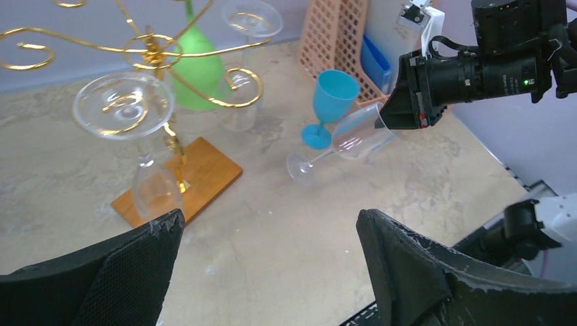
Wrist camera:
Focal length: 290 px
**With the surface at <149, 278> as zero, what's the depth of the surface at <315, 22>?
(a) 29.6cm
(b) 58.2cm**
(b) 58.2cm

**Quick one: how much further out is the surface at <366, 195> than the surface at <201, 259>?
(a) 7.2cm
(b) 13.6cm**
(b) 13.6cm

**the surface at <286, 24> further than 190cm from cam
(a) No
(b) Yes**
(a) No

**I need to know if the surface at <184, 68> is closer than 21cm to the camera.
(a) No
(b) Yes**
(a) No

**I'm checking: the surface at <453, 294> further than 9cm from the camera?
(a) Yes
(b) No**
(b) No

